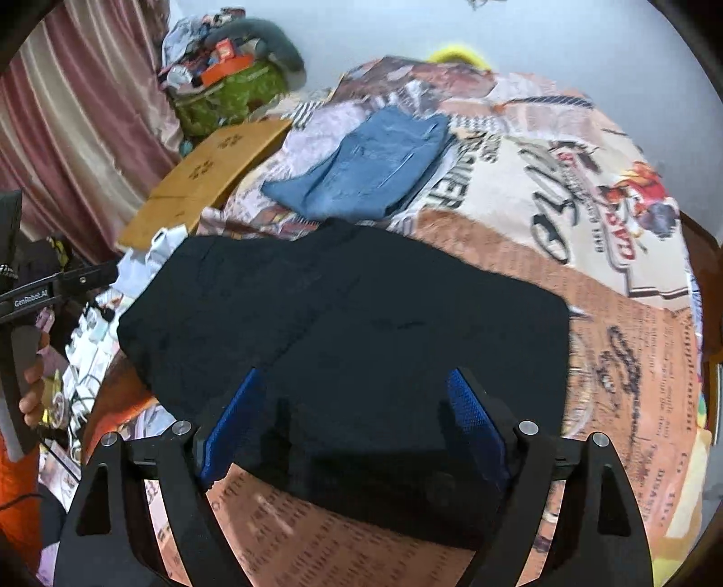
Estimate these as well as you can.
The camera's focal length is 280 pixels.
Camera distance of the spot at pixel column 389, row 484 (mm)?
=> 119 mm.
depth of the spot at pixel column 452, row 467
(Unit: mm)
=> 120 mm.
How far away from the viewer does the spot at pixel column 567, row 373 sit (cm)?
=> 16.0 cm.
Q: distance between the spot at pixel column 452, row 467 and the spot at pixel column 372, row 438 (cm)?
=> 4.7 cm.
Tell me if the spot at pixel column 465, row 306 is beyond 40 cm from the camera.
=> No.
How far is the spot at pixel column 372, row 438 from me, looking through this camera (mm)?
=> 139 mm.
